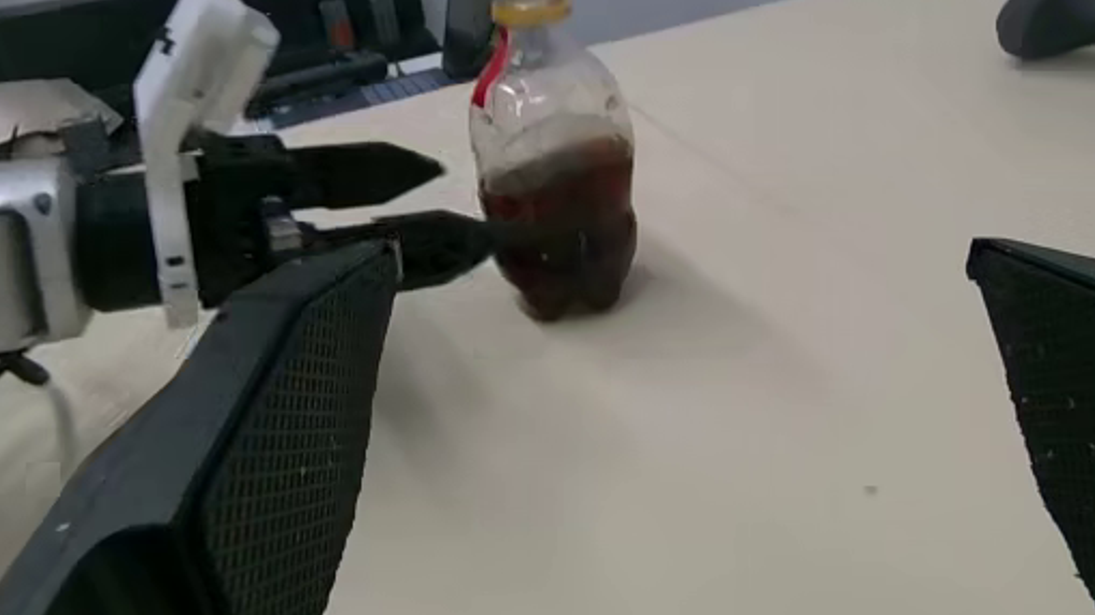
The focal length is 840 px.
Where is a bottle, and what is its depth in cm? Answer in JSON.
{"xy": [551, 117], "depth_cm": 33.6}
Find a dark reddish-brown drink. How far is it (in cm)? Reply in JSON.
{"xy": [560, 209], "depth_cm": 34.8}
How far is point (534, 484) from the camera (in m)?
0.293
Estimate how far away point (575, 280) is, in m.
0.364
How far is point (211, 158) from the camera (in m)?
0.283
